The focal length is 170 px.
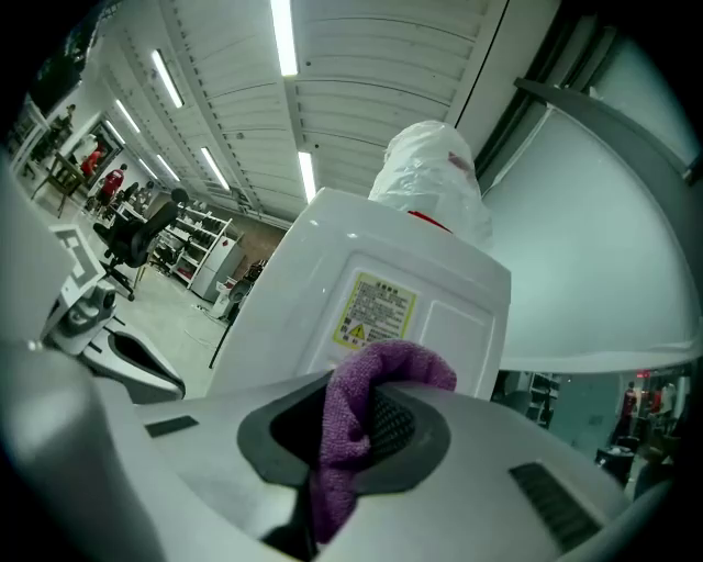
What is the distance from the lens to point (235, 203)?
12.027 feet

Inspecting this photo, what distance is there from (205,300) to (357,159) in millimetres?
4001

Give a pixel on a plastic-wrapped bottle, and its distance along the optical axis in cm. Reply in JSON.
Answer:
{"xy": [431, 166], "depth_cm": 25.5}

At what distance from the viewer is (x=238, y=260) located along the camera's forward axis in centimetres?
354.6

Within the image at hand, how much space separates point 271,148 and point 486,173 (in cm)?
306.1

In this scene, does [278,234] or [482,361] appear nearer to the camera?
[482,361]

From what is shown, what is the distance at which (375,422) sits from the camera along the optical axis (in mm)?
79

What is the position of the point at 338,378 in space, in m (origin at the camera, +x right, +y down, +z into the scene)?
(-0.007, 0.049, 0.081)

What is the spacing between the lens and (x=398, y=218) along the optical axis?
0.582 ft

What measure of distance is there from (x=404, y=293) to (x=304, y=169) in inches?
103.24

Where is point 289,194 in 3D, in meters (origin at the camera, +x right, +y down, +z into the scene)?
(-1.323, -1.953, 3.153)

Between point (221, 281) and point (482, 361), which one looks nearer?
point (482, 361)

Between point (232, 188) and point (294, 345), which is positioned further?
point (232, 188)

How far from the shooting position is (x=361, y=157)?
6.342 feet

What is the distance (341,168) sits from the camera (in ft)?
7.27

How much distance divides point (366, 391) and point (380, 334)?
6.4 centimetres

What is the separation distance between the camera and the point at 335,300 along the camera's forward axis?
0.477 ft

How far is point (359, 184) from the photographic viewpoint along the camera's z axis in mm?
2397
